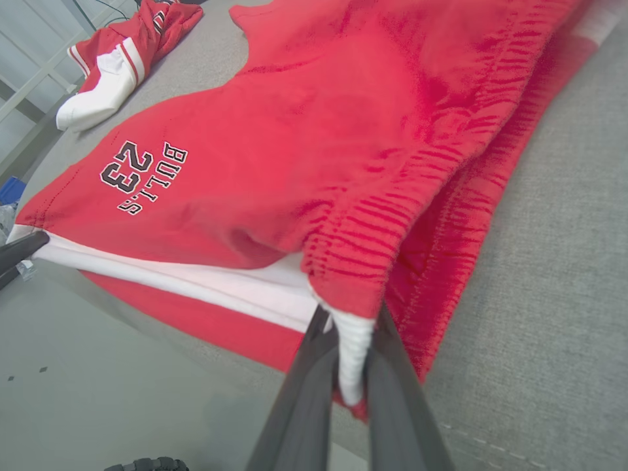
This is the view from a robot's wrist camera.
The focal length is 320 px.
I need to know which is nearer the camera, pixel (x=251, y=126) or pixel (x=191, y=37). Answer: pixel (x=251, y=126)
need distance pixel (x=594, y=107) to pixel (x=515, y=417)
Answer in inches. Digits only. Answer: 4.7
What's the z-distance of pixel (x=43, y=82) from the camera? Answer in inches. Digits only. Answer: 64.3
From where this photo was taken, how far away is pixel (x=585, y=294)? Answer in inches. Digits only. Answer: 3.7
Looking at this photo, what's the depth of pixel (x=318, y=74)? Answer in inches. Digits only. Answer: 7.5
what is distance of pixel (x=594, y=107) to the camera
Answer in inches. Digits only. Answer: 4.4
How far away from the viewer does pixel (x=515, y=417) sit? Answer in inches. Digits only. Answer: 3.7
